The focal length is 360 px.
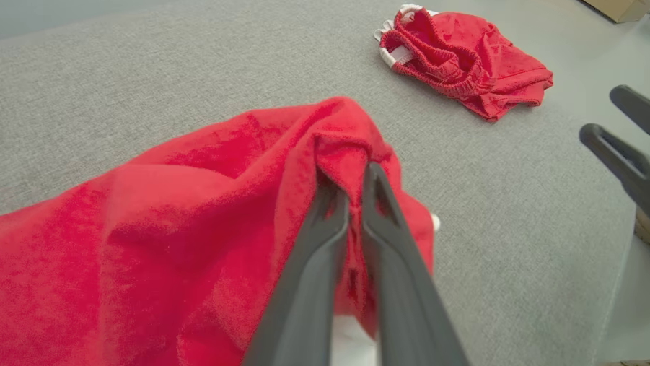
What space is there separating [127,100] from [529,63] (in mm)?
387

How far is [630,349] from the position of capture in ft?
1.950

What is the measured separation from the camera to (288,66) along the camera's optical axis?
0.308m

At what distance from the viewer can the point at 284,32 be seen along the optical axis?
1.120 feet

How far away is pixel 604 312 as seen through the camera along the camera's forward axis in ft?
0.847

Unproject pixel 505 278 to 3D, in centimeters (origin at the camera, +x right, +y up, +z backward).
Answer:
(12.5, -6.6, -24.1)

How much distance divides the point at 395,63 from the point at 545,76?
0.178m

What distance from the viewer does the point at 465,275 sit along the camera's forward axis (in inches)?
9.11

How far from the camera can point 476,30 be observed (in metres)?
0.381

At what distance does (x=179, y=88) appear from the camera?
0.262 metres

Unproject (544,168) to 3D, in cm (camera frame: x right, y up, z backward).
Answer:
(20.8, 1.3, -32.1)

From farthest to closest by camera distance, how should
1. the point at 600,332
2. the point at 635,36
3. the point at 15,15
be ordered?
1. the point at 635,36
2. the point at 15,15
3. the point at 600,332

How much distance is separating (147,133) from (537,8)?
2.141 meters

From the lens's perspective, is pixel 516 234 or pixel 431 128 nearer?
pixel 516 234

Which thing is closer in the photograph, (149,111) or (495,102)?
(149,111)

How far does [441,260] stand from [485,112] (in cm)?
16.8

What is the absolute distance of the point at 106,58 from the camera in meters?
0.270

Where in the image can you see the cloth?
(134, 253)
